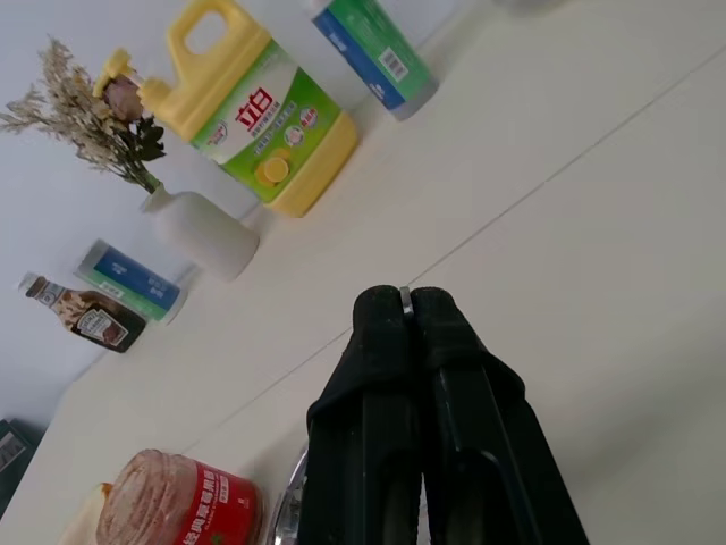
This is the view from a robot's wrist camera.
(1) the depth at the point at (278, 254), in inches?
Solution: Looks like 21.7 in.
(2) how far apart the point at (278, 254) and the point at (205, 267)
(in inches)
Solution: Around 5.0 in.
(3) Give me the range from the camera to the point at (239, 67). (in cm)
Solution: I'd say 48.6 cm.
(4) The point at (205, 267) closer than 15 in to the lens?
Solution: no
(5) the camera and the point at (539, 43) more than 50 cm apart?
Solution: no
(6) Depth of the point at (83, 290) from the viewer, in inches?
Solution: The point at (83, 290) sits about 32.1 in away.
